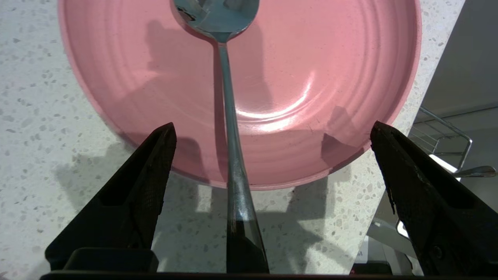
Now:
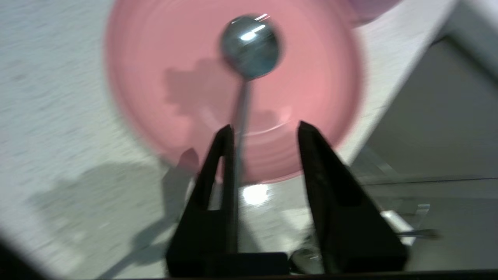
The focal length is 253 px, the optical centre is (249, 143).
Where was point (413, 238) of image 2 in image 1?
[460, 179]
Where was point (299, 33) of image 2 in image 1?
out of view
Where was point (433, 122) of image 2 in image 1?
[475, 44]
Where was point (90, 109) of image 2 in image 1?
[85, 127]
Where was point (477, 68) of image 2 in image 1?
out of view
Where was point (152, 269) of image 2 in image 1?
out of view
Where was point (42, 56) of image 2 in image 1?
[4, 72]
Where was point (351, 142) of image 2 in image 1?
[413, 96]
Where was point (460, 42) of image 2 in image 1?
out of view
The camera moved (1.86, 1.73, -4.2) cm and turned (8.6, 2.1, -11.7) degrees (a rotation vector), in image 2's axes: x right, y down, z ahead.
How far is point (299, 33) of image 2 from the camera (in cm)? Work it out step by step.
In image 1: out of view, so can't triangulate
Depth by eye ~ 21.8 cm
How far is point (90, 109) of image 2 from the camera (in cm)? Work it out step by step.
In image 1: (85, 127)
Lens distortion: small
Corrected for the turn = (85, 127) rotated by (-8.6, -2.1, 11.7) degrees = (76, 130)
Parallax in y = 130 - 109 = 21 px
Pixels from centre = 130 - 143 = -13 px
Depth = (focal length * move down - pixels from centre * move ahead) / parallax = (253 * 1.73 - (-13) * (-4.2)) / 21 = (437.69 - 54.6) / 21 = 383.09 / 21 = 18.2 cm
